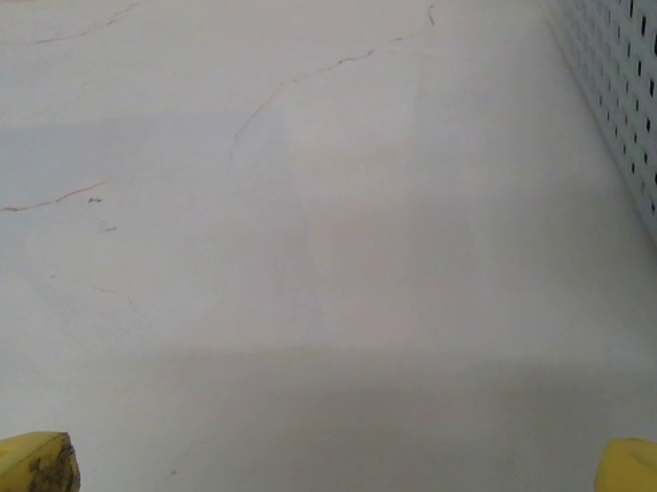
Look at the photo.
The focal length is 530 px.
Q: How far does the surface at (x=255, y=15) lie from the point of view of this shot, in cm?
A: 34.8 cm
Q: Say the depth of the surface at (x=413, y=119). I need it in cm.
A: 25.8 cm
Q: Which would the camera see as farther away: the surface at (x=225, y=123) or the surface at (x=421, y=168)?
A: the surface at (x=225, y=123)
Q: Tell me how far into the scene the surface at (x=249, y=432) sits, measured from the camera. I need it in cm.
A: 16.2 cm
